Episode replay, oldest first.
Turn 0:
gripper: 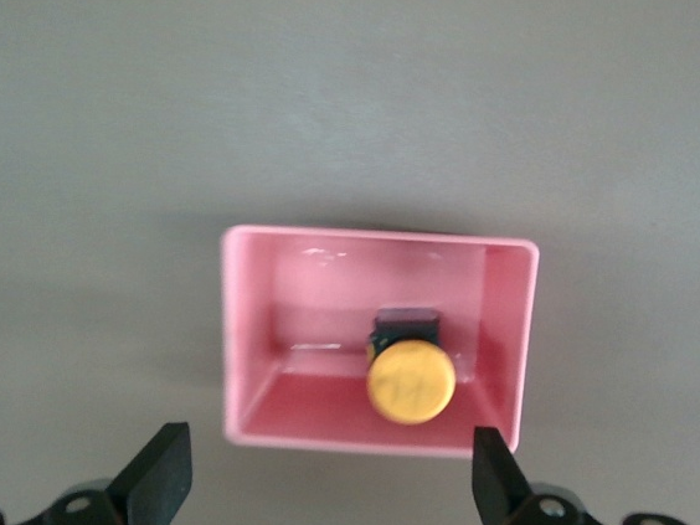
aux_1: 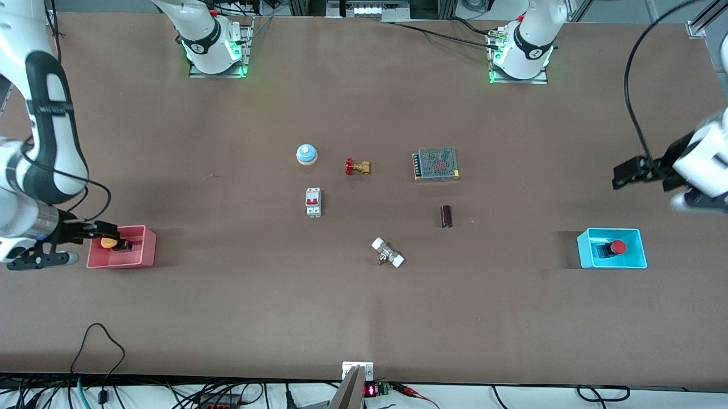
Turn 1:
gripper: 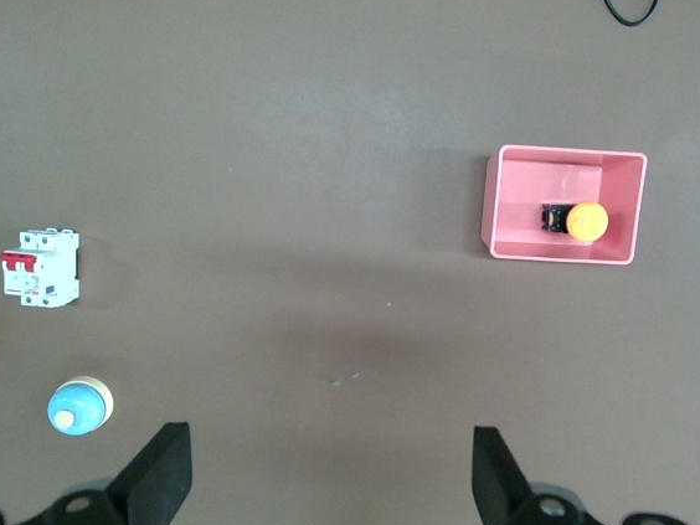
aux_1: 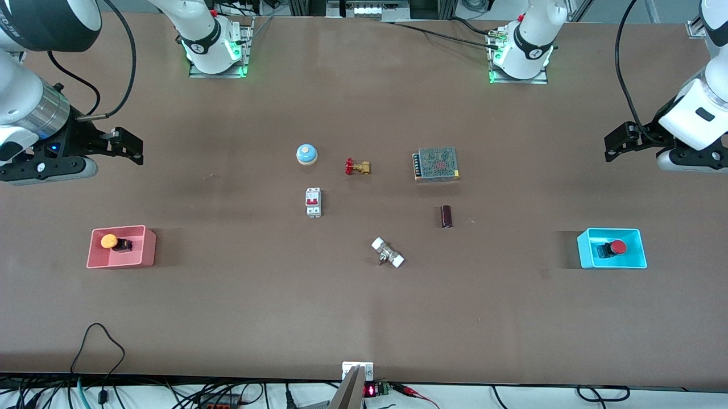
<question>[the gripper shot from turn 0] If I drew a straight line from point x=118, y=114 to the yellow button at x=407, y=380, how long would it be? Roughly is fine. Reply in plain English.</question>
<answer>It comes to 23 centimetres.</answer>
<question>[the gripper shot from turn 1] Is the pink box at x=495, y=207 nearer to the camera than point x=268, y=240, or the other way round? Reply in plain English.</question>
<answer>That's the pink box at x=495, y=207.</answer>
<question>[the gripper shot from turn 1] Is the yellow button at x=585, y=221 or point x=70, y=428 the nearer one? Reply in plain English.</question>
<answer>That would be the yellow button at x=585, y=221.</answer>
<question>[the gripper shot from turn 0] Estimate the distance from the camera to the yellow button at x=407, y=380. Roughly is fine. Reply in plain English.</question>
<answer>The depth is 22 centimetres.</answer>
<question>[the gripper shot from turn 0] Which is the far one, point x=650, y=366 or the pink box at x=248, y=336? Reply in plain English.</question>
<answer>That would be point x=650, y=366.</answer>
